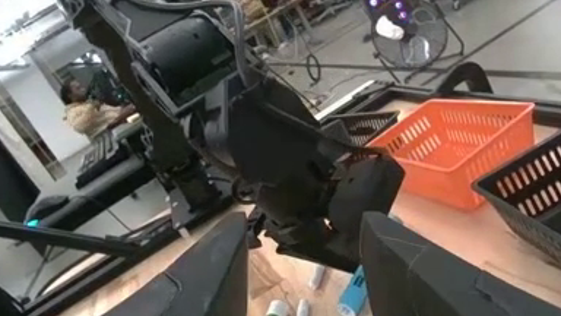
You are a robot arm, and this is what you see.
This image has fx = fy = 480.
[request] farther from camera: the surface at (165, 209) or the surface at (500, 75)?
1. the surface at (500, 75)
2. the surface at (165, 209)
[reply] 1
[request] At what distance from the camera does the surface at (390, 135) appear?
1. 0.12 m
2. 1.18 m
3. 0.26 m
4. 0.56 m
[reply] 4
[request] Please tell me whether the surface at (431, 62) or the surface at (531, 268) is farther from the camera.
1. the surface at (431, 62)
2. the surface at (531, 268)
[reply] 1
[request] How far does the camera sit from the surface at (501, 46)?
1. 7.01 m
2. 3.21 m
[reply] 2
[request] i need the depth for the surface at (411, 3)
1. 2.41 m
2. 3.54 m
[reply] 2
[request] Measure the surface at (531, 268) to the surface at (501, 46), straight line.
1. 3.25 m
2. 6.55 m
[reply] 1
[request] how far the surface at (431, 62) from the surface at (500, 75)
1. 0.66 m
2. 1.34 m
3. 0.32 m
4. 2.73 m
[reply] 1
